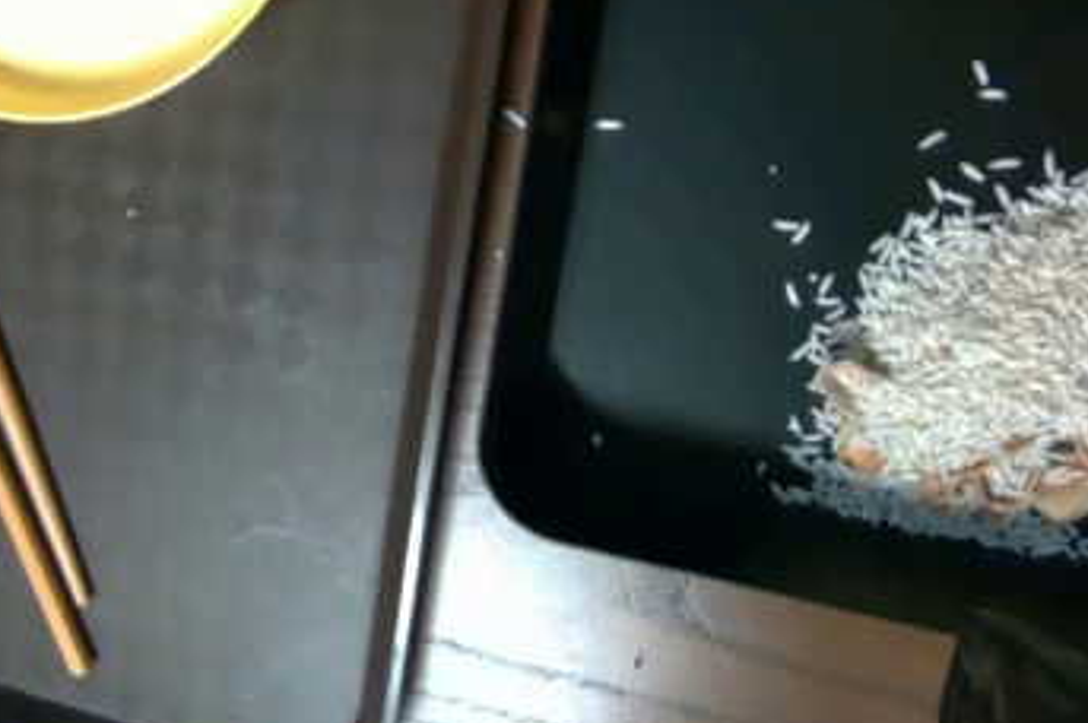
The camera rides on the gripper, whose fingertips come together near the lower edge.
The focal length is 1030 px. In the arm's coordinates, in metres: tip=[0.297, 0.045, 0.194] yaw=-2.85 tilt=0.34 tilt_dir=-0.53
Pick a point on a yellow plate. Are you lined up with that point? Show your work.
Yellow plate: pixel (55, 45)
Spot straight below the gripper: (596, 319)
Error right in the picture ~ -0.164 m
Error up in the picture ~ 0.076 m
Picture right, in the arm's axes = (cos(yaw), sin(yaw)) = (cos(-2.85), sin(-2.85)) = (-0.958, -0.287)
Picture up, in the arm's axes = (-sin(yaw), cos(yaw)) = (0.287, -0.958)
Move = error right * picture right + error up * picture up = -0.164 * (-0.958, -0.287) + 0.076 * (0.287, -0.958) = (0.179, -0.026) m
Target = tip + move = (0.297, 0.045) + (0.179, -0.026) = (0.476, 0.019) m
Length of the move = sqrt(0.179**2 + (-0.026)**2) = 0.181 m
Lined up (within 0.02 m)? 0.181 >= 0.02, so no
